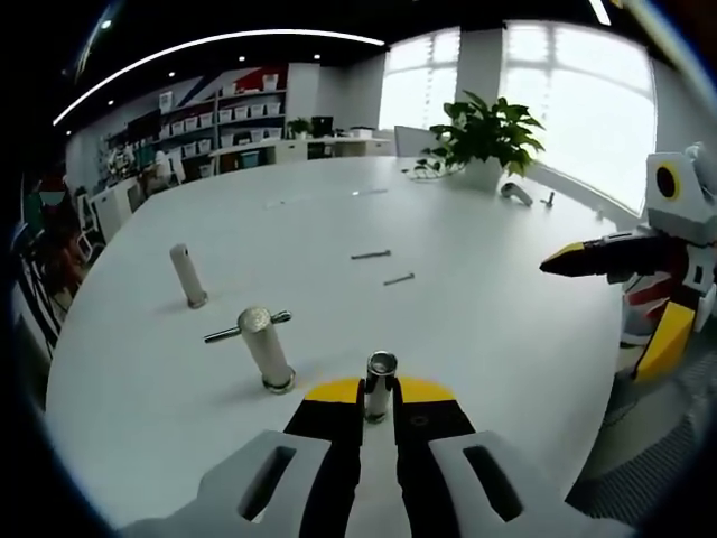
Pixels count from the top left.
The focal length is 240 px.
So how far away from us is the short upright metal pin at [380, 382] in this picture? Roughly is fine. 106 mm
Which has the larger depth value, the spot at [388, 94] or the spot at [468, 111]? the spot at [388, 94]
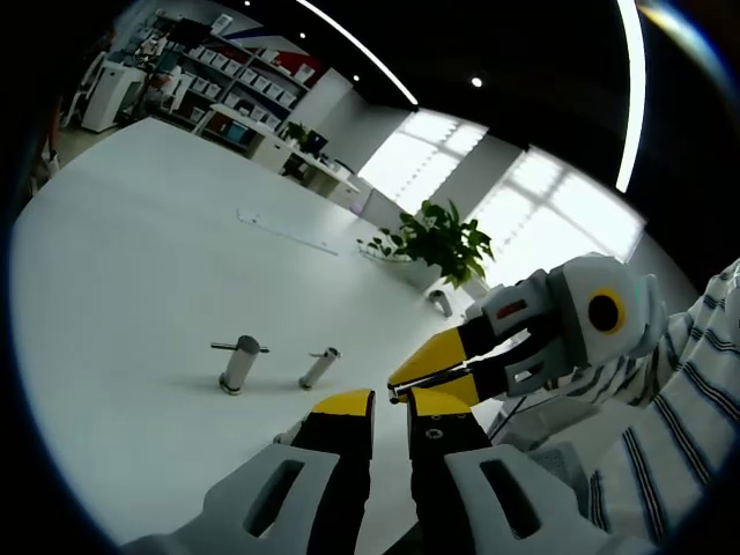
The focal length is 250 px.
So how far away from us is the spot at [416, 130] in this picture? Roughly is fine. 3771 mm
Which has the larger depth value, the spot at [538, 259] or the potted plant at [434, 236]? the spot at [538, 259]
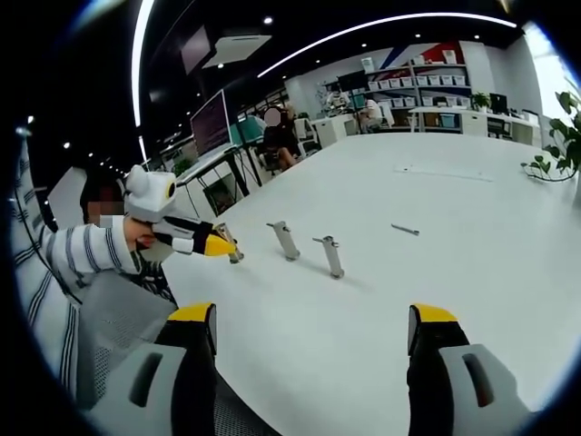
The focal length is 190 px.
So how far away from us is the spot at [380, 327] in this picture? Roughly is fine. 169 mm
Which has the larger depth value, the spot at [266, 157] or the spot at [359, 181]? the spot at [266, 157]
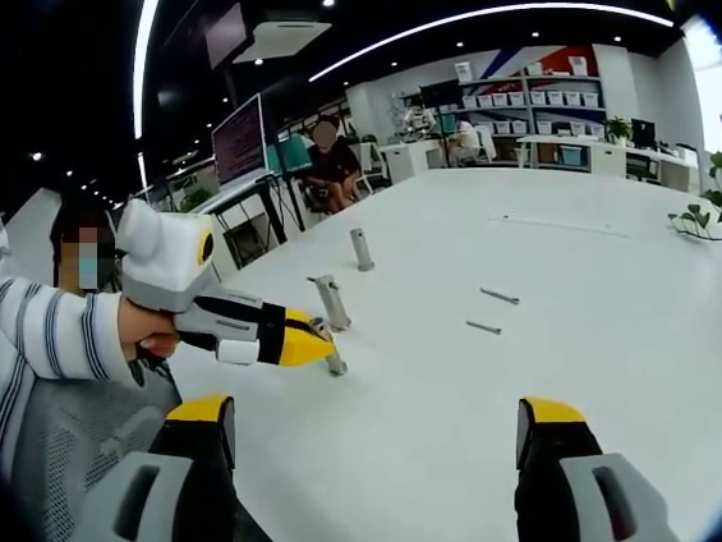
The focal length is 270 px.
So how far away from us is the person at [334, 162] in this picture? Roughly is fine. 2186 mm
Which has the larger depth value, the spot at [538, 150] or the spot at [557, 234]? the spot at [538, 150]
